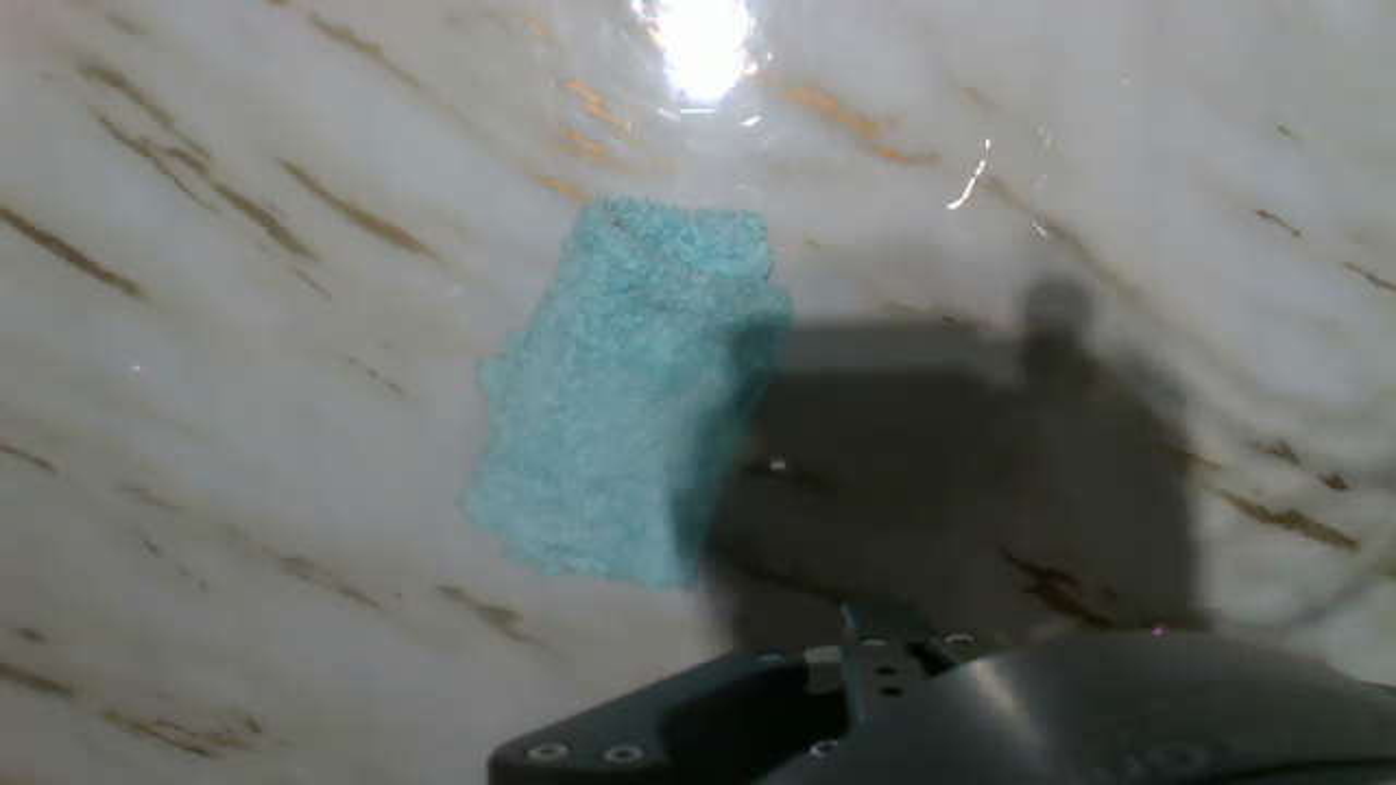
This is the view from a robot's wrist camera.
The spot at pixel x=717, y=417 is 1.1 inches above the table.
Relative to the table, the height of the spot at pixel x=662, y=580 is 0.6 inches.
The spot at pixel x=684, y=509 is 0.9 inches above the table.
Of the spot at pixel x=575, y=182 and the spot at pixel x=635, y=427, the spot at pixel x=575, y=182 is lower.
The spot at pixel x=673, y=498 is 1.0 inches above the table.
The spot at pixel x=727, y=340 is 1.6 inches above the table.
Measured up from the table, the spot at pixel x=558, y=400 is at 1.7 inches.
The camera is 16.4 inches above the table.
